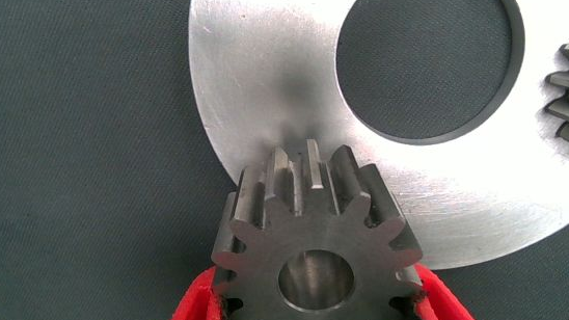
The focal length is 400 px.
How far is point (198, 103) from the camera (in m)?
0.123
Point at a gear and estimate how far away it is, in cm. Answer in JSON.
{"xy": [291, 211], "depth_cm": 7.2}
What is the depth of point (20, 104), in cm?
13.5
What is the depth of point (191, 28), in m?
0.115
